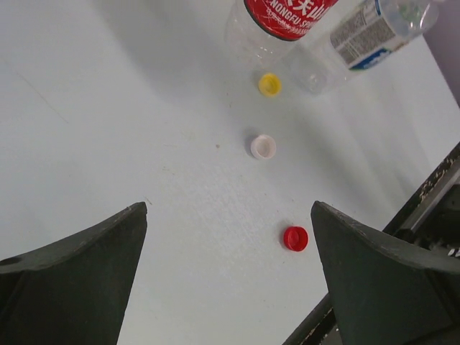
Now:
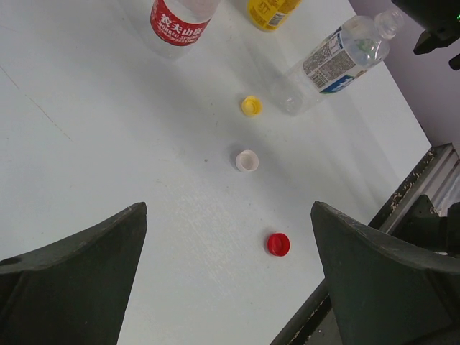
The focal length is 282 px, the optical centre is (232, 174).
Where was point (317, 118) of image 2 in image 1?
[343, 98]
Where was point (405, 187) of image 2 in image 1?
[437, 176]
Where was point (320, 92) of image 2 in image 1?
[349, 69]
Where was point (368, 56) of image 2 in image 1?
[411, 24]
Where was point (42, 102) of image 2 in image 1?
[36, 82]
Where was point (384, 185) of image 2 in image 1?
[414, 172]
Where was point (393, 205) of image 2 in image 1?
[422, 195]
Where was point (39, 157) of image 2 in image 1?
[34, 144]
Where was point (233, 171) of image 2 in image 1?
[248, 158]
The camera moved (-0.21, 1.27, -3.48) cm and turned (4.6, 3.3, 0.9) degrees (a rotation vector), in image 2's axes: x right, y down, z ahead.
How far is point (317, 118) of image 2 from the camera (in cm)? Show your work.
Same point in image 1: (343, 98)
Lens distortion: small
Corrected for the turn = (343, 98) rotated by (-4.6, -3.3, -0.9) degrees = (322, 122)
Disparity in x = 322 - 317 = 5 px, too small to triangulate
Depth ≈ 49.8 cm
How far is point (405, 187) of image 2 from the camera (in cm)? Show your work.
Same point in image 1: (437, 176)
Lens distortion: small
Corrected for the turn = (437, 176) rotated by (-4.6, -3.3, -0.9) degrees = (414, 195)
Disparity in x = 414 - 405 = 9 px, too small to triangulate
Depth ≈ 59.5 cm
